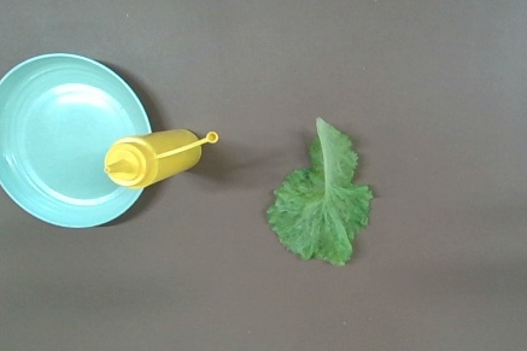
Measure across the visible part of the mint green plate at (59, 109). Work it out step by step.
Real span ≈ 19.8 cm
Edges: (52, 223), (78, 55)
Span in the image = √((78 - 52)² + (223 - 55)²) = 170 px
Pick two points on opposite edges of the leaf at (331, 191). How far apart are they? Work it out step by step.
Real span ≈ 14.1 cm
Edges: (295, 252), (355, 152)
Span in the image = √((355 - 295)² + (252 - 152)²) = 117 px
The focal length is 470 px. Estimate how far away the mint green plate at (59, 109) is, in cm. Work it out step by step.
Depth = focal length × real span / span in the image = 470 × 19.8 / 170 = 54.7 cm
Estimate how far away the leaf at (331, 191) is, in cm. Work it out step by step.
Depth = focal length × real span / span in the image = 470 × 14.1 / 117 = 56.6 cm
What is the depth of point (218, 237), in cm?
57.3
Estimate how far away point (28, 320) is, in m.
0.608
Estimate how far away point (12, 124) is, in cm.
53.9
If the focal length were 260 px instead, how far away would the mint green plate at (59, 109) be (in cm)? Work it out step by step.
Depth = focal length × real span / span in the image = 260 × 19.8 / 170 = 30.3 cm
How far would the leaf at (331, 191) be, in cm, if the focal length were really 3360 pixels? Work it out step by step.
Depth = focal length × real span / span in the image = 3360 × 14.1 / 117 = 404.9 cm
